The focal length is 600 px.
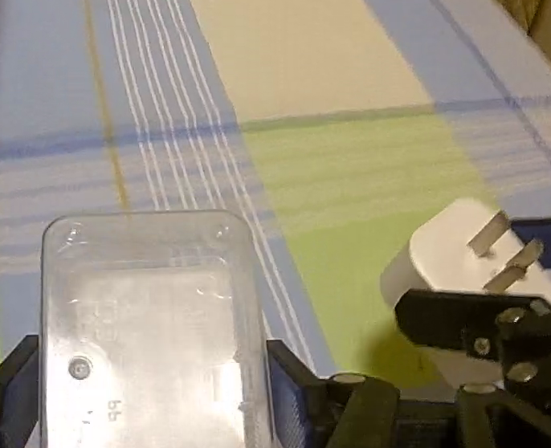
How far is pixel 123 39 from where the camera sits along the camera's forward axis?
371 millimetres

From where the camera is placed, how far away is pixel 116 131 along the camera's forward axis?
325 mm

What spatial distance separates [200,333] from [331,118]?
26.1 cm

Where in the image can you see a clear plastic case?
[152,339]

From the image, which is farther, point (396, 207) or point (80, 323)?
point (396, 207)

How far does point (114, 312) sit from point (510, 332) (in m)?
0.096

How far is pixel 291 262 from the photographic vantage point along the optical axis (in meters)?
0.301

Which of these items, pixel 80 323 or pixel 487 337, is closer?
pixel 80 323

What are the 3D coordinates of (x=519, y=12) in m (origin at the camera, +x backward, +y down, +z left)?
(-0.916, -0.347, -0.428)

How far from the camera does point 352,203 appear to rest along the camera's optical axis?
1.092 ft

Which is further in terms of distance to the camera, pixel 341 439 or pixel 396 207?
pixel 396 207

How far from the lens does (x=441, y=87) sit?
1.373 ft

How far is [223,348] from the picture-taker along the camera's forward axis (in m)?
0.131

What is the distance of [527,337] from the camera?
13.5 cm

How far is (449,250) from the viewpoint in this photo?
0.190 meters

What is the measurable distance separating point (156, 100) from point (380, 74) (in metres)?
0.161

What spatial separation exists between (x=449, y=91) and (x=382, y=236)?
15.4 cm

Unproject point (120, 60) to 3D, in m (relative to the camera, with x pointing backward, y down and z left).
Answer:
(-0.360, -0.104, 0.096)
